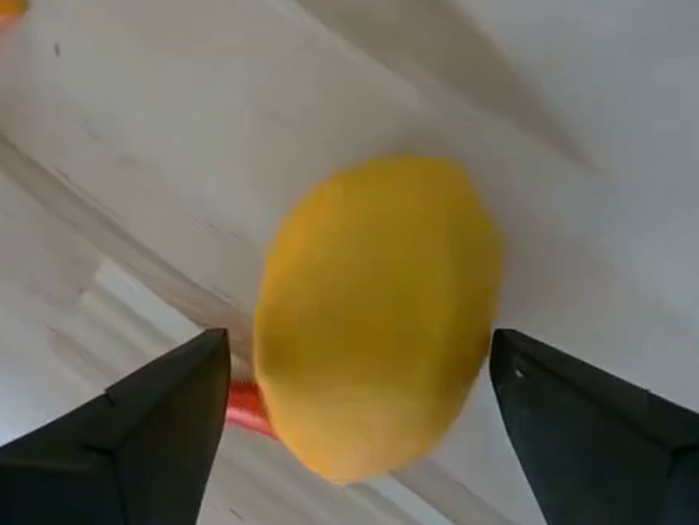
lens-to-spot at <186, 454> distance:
3 in
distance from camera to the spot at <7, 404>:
7 in
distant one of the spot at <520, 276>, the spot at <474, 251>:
the spot at <520, 276>
